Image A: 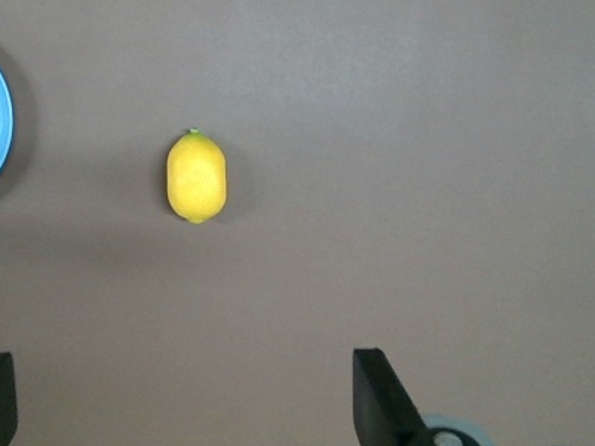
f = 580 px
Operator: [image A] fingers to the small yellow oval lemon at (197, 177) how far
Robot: 14.8 inches
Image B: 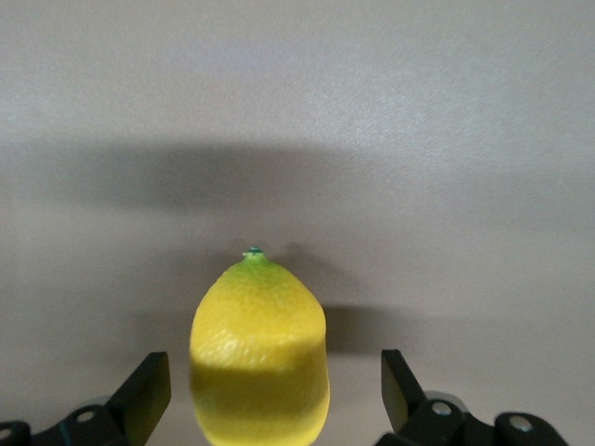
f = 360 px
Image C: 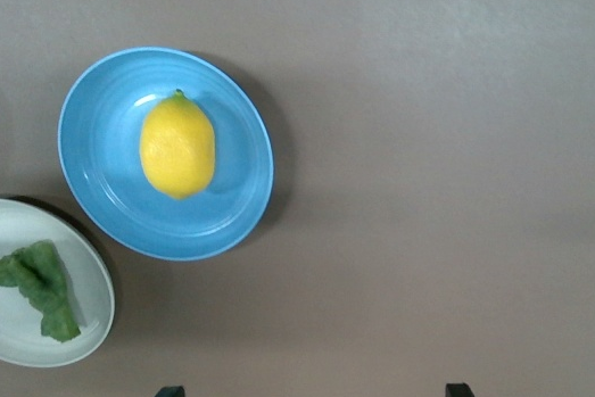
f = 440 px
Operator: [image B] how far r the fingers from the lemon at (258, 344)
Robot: 1.8 inches
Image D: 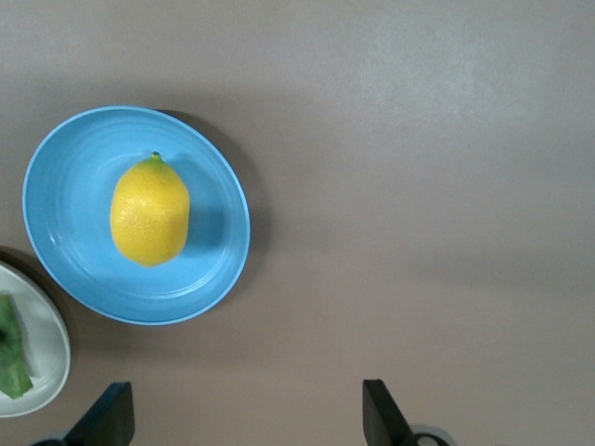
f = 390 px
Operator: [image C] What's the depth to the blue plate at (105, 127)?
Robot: 15.9 inches
